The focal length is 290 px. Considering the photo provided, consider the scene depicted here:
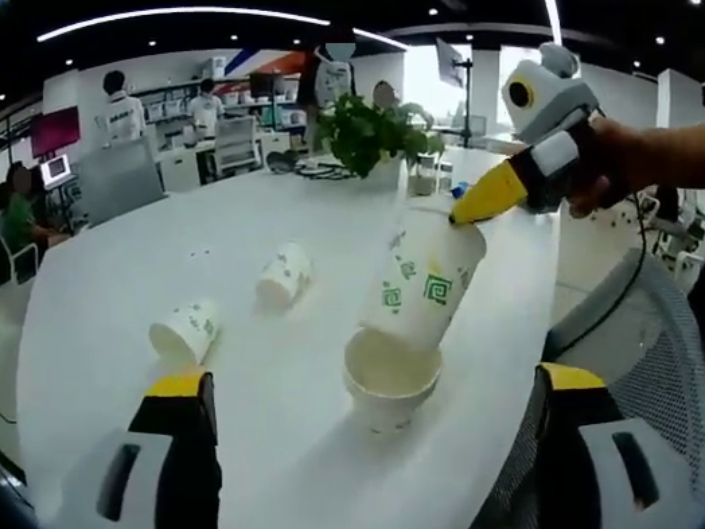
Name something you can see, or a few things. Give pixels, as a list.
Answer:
- white table (272, 483)

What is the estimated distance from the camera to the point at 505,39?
355.4 cm

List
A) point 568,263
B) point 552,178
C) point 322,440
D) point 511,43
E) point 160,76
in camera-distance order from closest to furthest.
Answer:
point 552,178 < point 322,440 < point 568,263 < point 160,76 < point 511,43

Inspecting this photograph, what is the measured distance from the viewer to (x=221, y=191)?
93.1 cm

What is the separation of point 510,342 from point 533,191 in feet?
0.800

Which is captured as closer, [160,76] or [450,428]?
[450,428]

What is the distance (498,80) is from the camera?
4.171 m

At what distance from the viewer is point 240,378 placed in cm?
28.9

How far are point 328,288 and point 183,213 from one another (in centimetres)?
60.7

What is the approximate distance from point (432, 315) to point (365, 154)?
0.716m

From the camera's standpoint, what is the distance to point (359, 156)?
79.5cm

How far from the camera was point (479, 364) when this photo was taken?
29.6 cm

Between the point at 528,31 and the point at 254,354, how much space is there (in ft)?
18.191

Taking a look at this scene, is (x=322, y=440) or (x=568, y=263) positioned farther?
(x=568, y=263)

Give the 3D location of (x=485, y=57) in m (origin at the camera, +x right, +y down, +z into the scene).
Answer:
(2.634, -4.152, 4.144)

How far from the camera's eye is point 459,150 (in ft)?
5.631

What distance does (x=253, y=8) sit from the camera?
8.297 feet

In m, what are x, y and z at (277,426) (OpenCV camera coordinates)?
(-0.075, 0.160, 0.242)
